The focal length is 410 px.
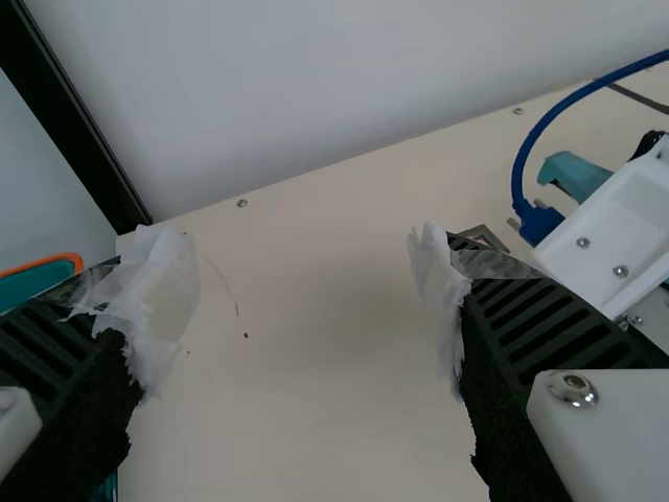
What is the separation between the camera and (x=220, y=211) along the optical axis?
1.785ft

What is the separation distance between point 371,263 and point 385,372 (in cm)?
13.0

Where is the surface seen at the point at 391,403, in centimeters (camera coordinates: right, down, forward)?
(4.9, 13.8, 35.4)

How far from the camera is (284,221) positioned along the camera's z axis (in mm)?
520

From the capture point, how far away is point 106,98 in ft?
1.546

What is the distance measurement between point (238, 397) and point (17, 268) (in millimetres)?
299

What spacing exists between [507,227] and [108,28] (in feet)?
1.606

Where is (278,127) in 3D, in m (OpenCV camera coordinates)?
(-0.078, -0.163, 0.568)

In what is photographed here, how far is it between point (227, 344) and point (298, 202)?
21.2cm

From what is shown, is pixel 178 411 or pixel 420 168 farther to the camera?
pixel 420 168

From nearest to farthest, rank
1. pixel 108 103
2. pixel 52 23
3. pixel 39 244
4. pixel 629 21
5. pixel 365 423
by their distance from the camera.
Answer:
pixel 365 423 < pixel 52 23 < pixel 108 103 < pixel 39 244 < pixel 629 21

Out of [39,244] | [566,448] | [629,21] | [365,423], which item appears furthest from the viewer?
[629,21]

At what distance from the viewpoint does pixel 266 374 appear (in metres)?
0.383

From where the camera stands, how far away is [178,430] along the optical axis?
1.172 feet

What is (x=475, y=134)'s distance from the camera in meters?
0.600

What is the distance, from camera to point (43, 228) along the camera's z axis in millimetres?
544

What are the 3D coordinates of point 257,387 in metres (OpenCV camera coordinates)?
(-0.071, 0.132, 0.376)

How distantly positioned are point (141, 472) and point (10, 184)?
386mm

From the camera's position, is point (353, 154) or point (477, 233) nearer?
point (477, 233)

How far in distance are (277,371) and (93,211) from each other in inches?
14.27

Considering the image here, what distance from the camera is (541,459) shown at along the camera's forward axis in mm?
63

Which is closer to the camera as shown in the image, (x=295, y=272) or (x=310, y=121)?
(x=295, y=272)

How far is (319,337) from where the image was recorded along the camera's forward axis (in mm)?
404
